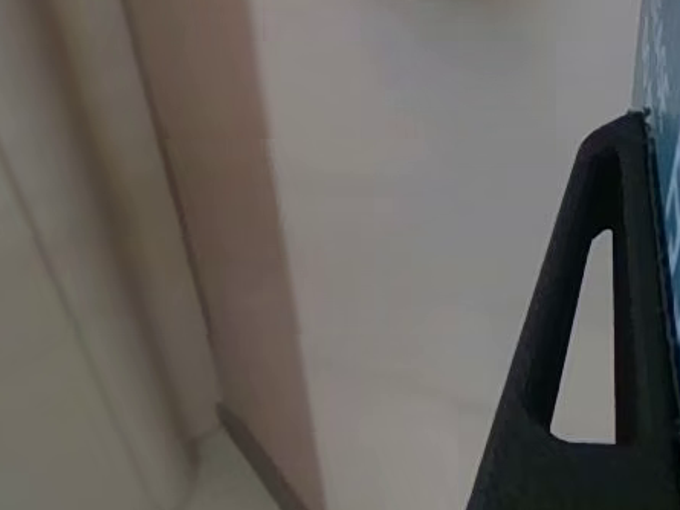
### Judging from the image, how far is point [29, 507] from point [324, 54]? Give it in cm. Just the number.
76.3

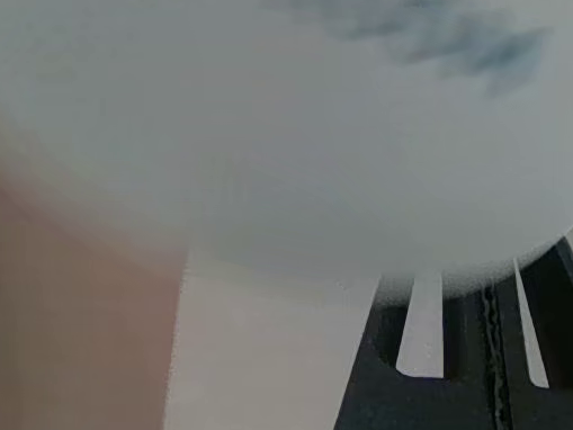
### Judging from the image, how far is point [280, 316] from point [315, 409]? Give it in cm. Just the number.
2.9

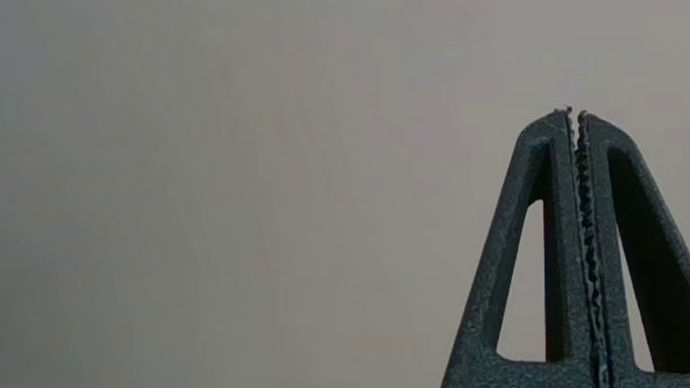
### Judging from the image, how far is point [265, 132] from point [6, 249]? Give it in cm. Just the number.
30.0

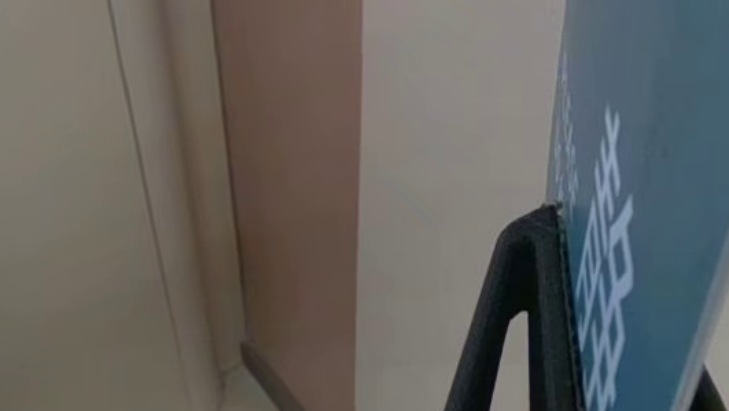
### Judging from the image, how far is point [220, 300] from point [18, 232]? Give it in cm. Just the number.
30.3

